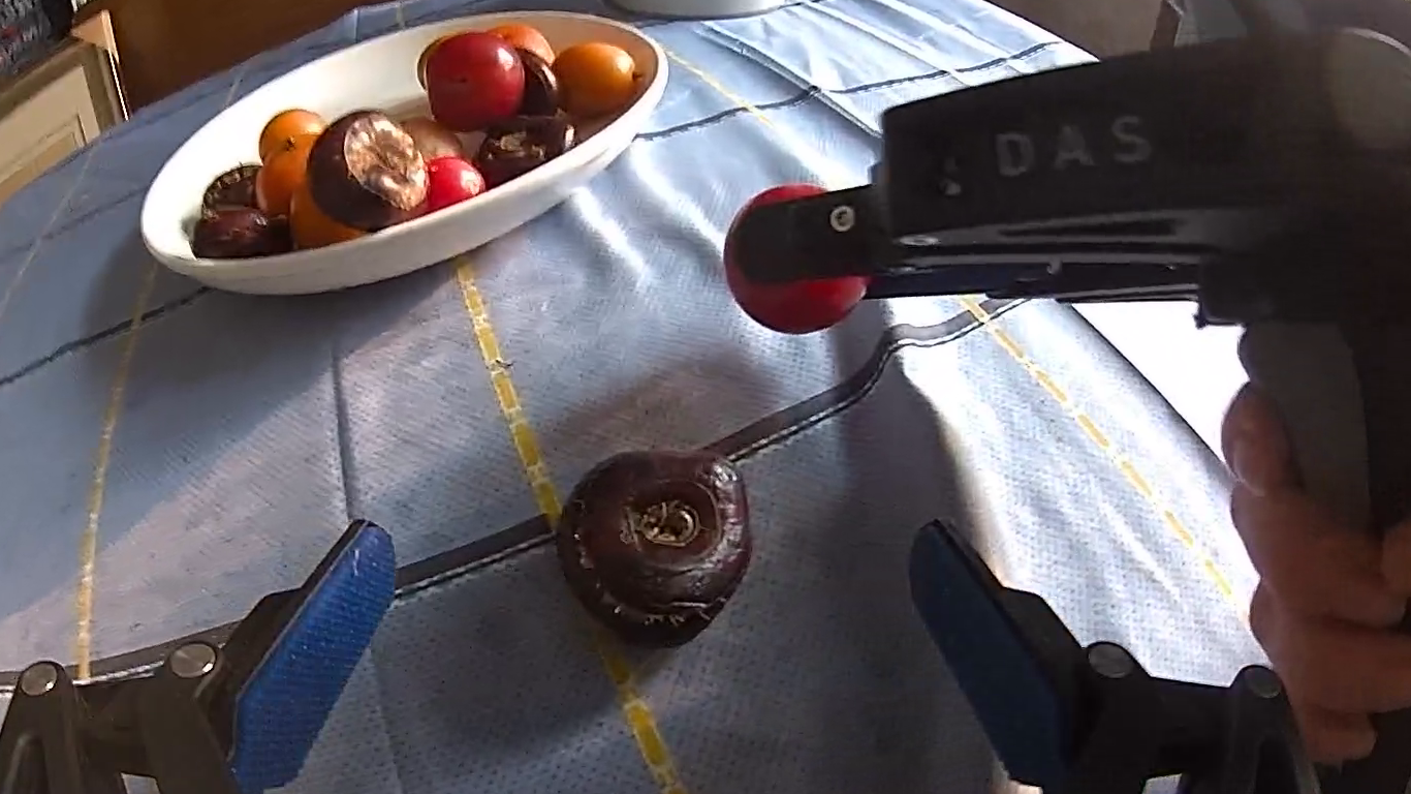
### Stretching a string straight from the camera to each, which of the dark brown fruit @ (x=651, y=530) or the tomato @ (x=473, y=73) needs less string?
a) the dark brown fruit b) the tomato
a) the dark brown fruit

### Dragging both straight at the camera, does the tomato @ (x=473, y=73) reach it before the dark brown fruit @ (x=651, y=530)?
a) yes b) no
b) no

